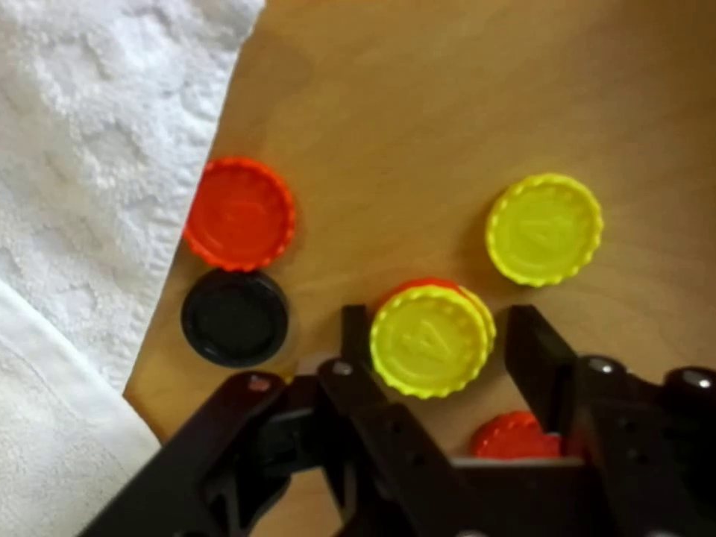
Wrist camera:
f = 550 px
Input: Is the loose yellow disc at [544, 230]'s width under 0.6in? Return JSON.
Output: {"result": false}
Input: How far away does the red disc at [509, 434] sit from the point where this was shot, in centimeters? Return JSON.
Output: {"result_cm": 18.0}
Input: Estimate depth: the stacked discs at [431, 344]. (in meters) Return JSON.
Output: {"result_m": 0.157}
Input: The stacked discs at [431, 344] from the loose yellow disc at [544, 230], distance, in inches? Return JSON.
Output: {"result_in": 1.8}
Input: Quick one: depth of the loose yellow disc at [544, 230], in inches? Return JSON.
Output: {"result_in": 6.0}
